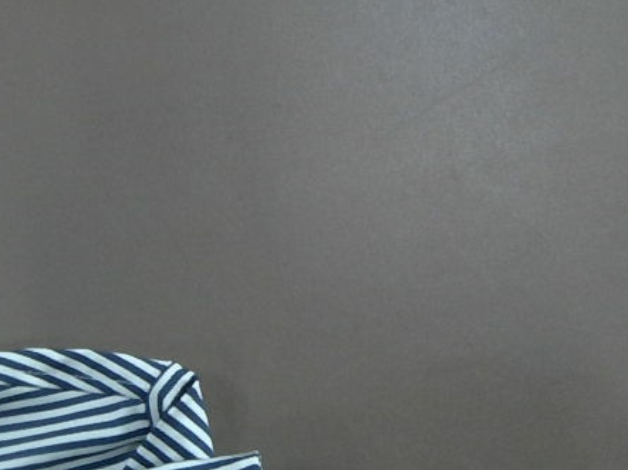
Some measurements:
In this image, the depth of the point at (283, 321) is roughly 27 centimetres.
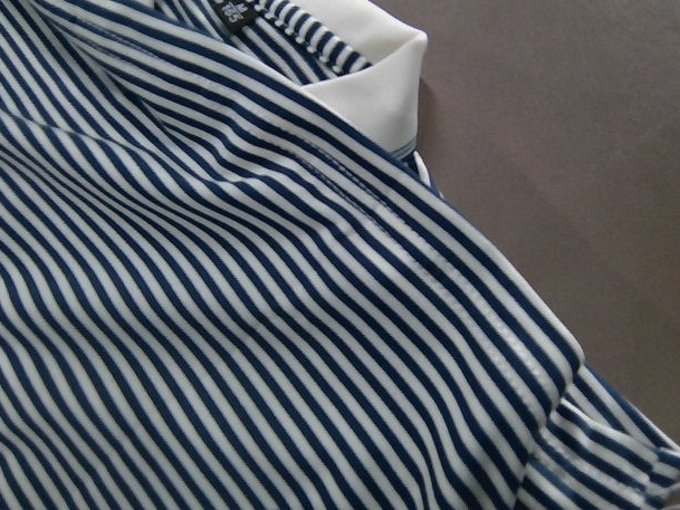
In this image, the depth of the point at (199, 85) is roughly 18 centimetres.
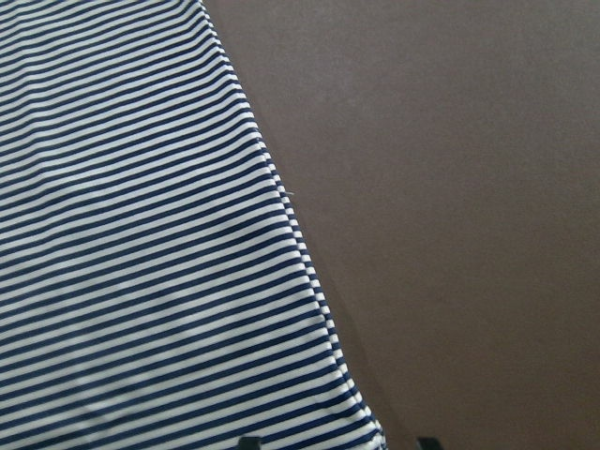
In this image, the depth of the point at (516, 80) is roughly 22 centimetres.
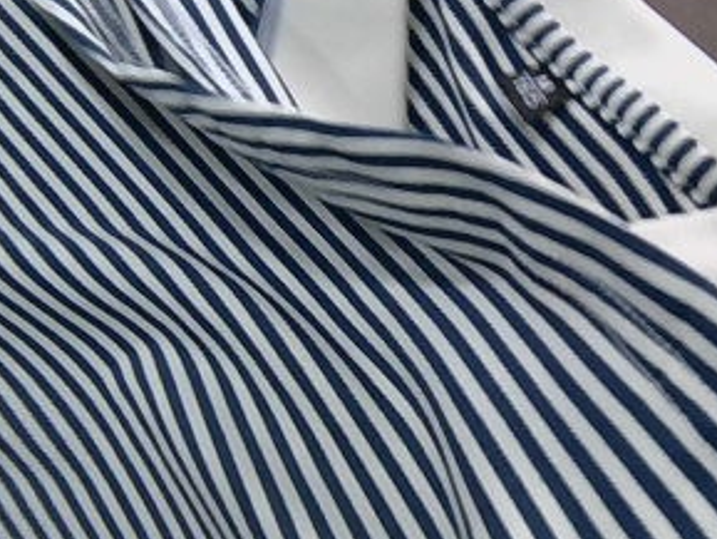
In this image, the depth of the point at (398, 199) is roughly 26 centimetres.
